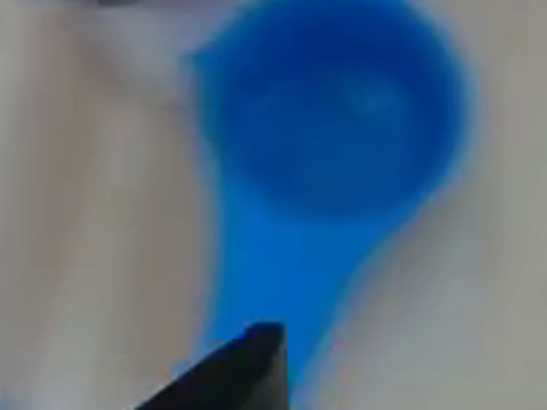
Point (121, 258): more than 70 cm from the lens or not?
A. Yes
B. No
B. No
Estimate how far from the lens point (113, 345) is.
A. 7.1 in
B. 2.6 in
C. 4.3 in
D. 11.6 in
D. 11.6 in
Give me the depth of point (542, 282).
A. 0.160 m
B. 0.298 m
B. 0.298 m
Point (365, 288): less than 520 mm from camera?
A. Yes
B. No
A. Yes
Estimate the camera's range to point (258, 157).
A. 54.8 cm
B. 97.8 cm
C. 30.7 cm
C. 30.7 cm
